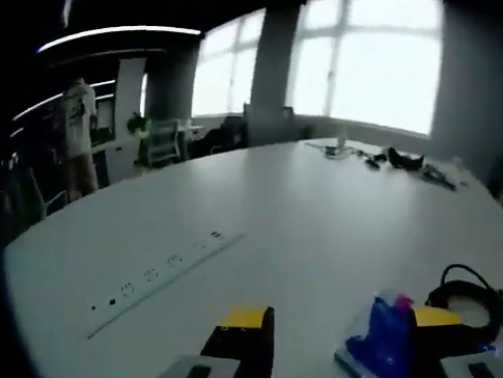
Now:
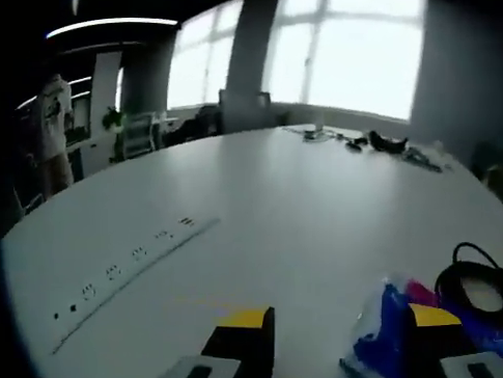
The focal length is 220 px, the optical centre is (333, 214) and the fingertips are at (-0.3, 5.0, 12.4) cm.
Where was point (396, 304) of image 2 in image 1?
[384, 315]
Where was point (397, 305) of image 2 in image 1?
[385, 316]
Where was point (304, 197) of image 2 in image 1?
[321, 215]
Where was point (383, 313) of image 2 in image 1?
[371, 322]
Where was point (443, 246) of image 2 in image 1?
[441, 266]
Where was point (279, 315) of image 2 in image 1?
[280, 318]
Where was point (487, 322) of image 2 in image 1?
[474, 335]
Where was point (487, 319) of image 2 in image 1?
[474, 332]
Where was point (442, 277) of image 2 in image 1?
[432, 295]
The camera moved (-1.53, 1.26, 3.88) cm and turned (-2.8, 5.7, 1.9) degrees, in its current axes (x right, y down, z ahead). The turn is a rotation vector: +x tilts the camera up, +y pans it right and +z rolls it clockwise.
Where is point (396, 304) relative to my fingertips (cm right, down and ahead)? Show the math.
Match in image 1: (384, 315)
Lens distortion: significant, but it mostly cancels in the depth
Without the rotation = (384, 315) rotated by (2.8, -5.7, -1.9) degrees = (364, 299)
Shift in x = 364 - 396 = -32 px
Pixels from centre = 364 - 333 = 31 px
Depth = (focal length * move right - pixels from centre * move ahead) / shift = (220 * (-1.53) - 31 * 3.88) / (-32) = (-336.6 - 120.28) / (-32) = -456.88 / (-32) = 14.3 cm
Right of the camera ≈ 4.5 cm
Down from the camera ≈ 6.4 cm
From the fingertips = (right, down, depth) - fingertips = (4.5, 6.4, 14.3) - (-0.3, 5.0, 12.4) = (4.8, 1.4, 1.9) cm
Between the fingers? no
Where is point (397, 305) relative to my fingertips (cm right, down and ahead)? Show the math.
Match in image 1: (385, 316)
Lens distortion: significant, but it mostly cancels in the depth
Without the rotation = (385, 316) rotated by (2.8, -5.7, -1.9) degrees = (365, 300)
Shift in x = 365 - 397 = -32 px
Pixels from centre = 365 - 333 = 32 px
Depth = (focal length * move right - pixels from centre * move ahead) / shift = (220 * (-1.53) - 32 * 3.88) / (-32) = (-336.6 - 124.16) / (-32) = -460.76 / (-32) = 14.4 cm
Right of the camera ≈ 4.6 cm
Down from the camera ≈ 6.5 cm
From the fingertips = (right, down, depth) - fingertips = (4.6, 6.5, 14.4) - (-0.3, 5.0, 12.4) = (4.9, 1.5, 2.0) cm
Between the fingers? no
